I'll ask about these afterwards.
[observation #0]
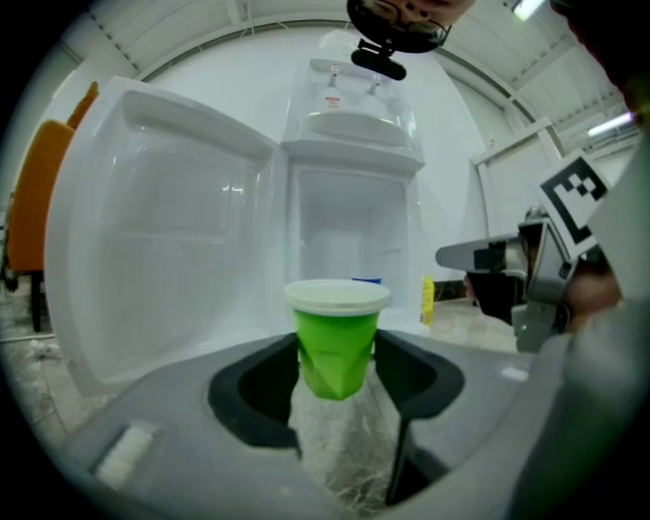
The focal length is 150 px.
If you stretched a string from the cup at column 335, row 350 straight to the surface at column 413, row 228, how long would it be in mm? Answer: 286 mm
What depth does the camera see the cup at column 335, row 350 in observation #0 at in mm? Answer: 94 mm
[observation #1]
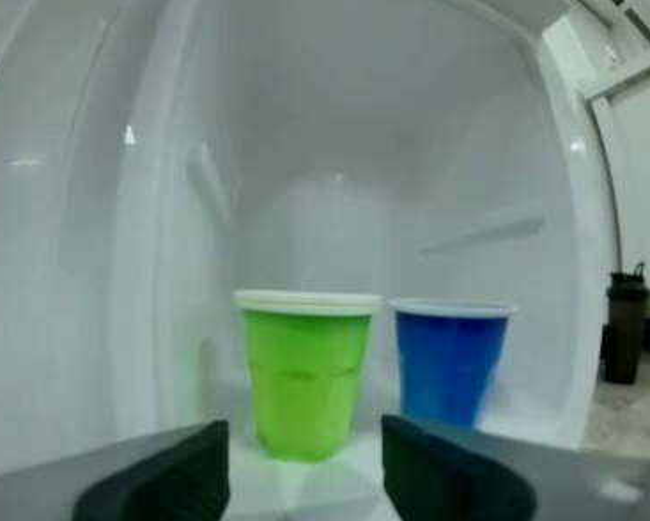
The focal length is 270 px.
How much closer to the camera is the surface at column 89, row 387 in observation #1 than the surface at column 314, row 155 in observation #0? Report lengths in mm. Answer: 207 mm
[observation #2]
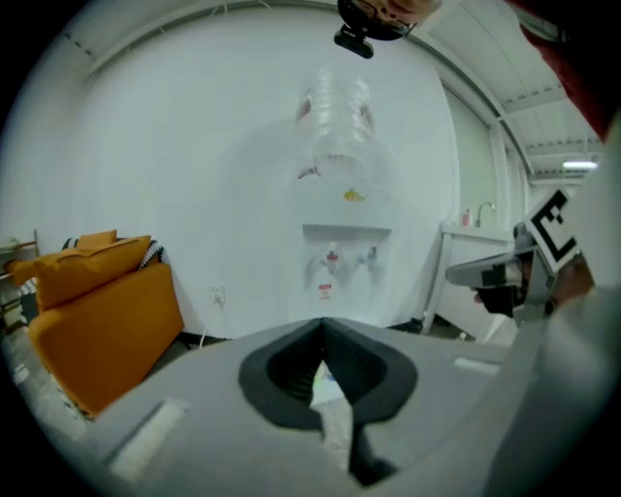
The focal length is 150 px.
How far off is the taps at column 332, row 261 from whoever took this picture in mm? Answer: 355 mm
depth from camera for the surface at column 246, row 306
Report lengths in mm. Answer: 626 mm
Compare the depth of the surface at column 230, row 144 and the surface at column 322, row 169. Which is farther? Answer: The surface at column 230, row 144
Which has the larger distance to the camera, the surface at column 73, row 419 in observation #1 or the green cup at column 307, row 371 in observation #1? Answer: The green cup at column 307, row 371 in observation #1
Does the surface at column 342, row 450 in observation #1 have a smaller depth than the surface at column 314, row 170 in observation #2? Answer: Yes
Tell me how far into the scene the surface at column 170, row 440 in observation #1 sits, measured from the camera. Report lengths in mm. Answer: 72 mm
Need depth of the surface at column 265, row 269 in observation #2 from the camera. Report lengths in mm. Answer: 624 mm
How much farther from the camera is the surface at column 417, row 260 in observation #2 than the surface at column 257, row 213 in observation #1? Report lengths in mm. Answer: 520 mm
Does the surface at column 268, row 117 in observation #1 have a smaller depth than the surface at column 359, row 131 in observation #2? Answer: Yes
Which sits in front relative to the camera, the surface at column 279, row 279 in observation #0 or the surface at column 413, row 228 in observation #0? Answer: The surface at column 279, row 279 in observation #0
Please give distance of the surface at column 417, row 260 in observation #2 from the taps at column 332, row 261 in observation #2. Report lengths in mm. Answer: 690 mm
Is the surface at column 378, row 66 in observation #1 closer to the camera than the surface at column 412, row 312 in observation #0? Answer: Yes
